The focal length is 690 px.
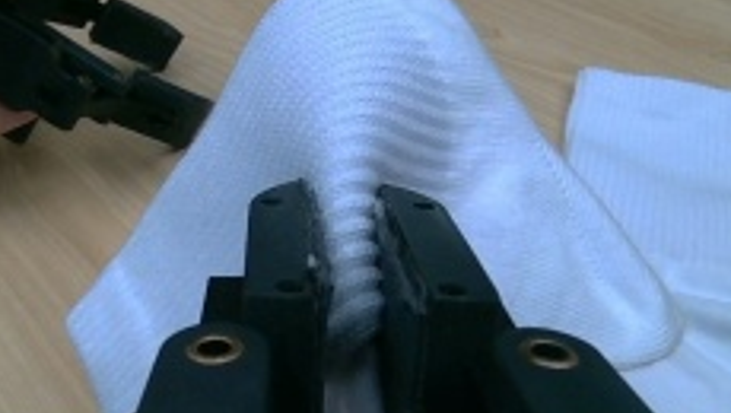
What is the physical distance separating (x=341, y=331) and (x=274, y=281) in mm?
18

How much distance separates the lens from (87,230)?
261 millimetres

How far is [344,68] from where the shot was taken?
0.107 metres

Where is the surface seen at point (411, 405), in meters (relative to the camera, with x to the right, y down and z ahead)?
(0.005, 0.022, 0.077)

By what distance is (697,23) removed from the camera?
37.3 cm

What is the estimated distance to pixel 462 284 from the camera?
0.077 m

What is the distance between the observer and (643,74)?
0.338m

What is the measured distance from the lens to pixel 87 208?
27.0 centimetres

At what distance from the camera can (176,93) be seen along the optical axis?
0.896 ft

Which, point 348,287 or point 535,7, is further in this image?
point 535,7

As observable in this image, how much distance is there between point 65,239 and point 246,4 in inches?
7.45

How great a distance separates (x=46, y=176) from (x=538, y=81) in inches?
8.96

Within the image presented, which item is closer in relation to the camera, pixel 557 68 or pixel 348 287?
pixel 348 287

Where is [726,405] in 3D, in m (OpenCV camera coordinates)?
(0.104, 0.058, 0.213)

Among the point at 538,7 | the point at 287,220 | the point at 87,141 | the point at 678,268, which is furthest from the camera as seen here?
the point at 538,7

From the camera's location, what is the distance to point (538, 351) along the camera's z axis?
0.073 metres

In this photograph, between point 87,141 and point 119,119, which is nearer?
point 119,119

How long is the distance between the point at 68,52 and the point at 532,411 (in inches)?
9.00

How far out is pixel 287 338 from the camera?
0.242 feet

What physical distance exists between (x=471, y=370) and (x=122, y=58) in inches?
12.52

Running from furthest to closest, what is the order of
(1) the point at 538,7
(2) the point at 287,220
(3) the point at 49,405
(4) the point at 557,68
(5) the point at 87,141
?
(1) the point at 538,7, (4) the point at 557,68, (5) the point at 87,141, (3) the point at 49,405, (2) the point at 287,220

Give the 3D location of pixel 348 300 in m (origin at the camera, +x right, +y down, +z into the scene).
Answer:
(-0.003, 0.012, 0.090)
